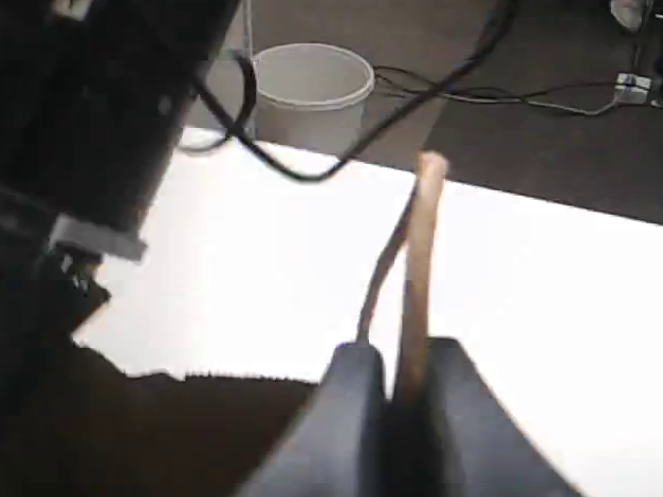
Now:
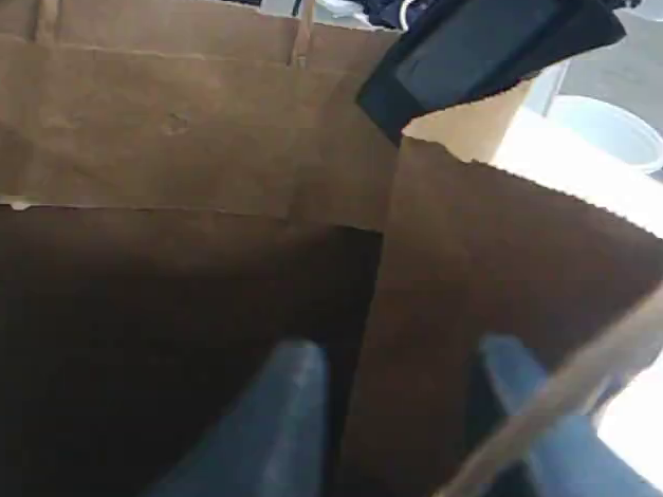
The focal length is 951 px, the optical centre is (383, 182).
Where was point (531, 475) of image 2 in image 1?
on the gripper
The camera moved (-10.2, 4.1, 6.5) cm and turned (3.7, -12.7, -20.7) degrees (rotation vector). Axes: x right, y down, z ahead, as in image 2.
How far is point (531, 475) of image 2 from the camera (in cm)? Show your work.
In image 1: it moves with the camera, so can't triangulate
Depth ≈ 8.7 cm
